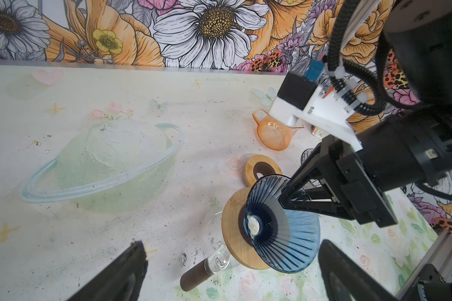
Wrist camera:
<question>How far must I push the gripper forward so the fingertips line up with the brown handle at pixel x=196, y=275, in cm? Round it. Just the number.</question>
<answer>8</answer>
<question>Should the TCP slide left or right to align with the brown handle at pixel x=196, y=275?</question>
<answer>left</answer>
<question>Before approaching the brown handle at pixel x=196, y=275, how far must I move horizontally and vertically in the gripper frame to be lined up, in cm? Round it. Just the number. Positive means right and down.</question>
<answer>[-5, 15]</answer>
